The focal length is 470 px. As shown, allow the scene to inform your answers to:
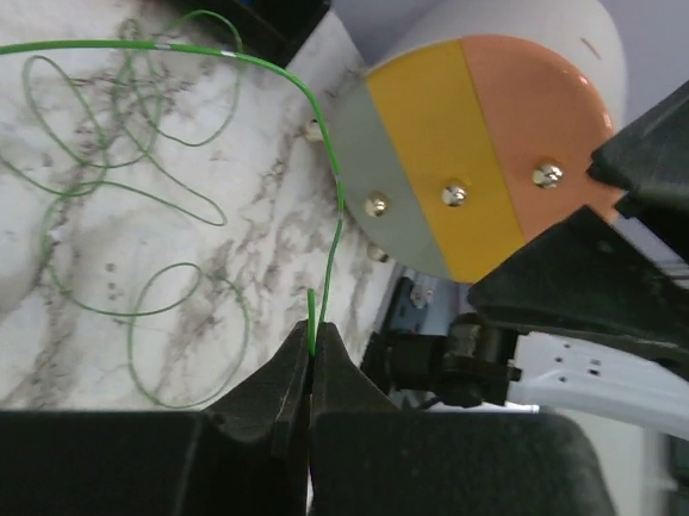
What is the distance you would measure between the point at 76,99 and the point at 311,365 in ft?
0.90

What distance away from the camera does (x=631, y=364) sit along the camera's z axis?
40.2 cm

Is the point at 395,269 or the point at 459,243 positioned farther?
the point at 395,269

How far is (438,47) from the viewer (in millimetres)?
336

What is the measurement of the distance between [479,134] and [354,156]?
11.5 cm

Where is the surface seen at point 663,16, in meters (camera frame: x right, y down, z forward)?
(0.293, -0.222, 0.436)

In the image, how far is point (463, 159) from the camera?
38.0 centimetres

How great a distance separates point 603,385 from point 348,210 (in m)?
0.29

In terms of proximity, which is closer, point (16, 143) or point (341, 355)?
point (341, 355)

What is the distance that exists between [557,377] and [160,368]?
0.33 m

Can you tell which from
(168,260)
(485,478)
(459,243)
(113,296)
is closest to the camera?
(485,478)

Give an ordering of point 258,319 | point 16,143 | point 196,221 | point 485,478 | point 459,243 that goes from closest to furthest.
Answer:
point 485,478 → point 16,143 → point 196,221 → point 258,319 → point 459,243

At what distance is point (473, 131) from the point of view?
0.36m

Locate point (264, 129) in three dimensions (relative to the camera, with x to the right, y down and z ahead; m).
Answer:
(-0.071, -0.114, 0.416)

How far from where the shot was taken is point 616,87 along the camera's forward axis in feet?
1.20

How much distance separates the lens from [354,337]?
49.8 cm

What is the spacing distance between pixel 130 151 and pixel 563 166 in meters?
0.31

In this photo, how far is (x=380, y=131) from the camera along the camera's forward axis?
39.6 cm

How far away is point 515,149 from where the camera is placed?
0.36 m

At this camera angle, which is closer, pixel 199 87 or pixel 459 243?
pixel 199 87

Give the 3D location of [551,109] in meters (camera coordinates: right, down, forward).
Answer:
(0.144, -0.104, 0.329)

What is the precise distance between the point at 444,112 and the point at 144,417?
0.36 meters

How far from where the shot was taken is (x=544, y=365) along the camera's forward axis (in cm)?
42.0
